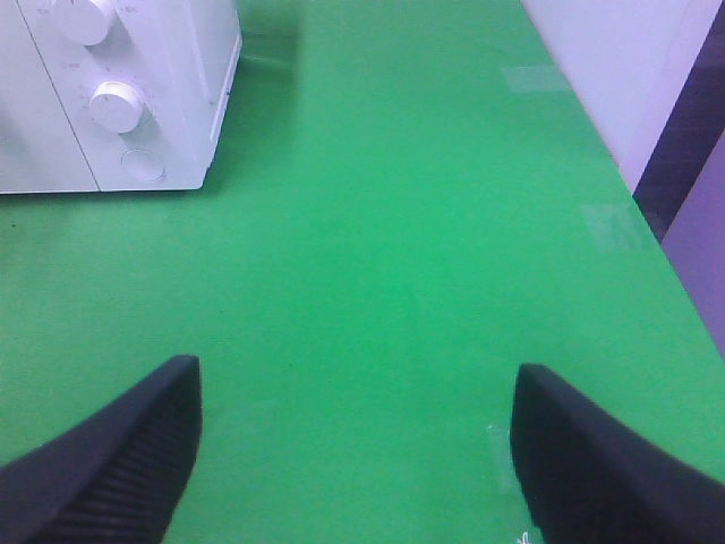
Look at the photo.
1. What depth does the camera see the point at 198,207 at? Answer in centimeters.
approximately 52.3 cm
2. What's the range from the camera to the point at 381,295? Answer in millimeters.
approximately 456 mm
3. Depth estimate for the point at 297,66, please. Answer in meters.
approximately 0.696 m
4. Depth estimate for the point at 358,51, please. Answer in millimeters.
approximately 719 mm
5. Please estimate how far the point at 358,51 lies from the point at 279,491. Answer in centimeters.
approximately 54.4 cm
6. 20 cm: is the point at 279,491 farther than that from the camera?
yes
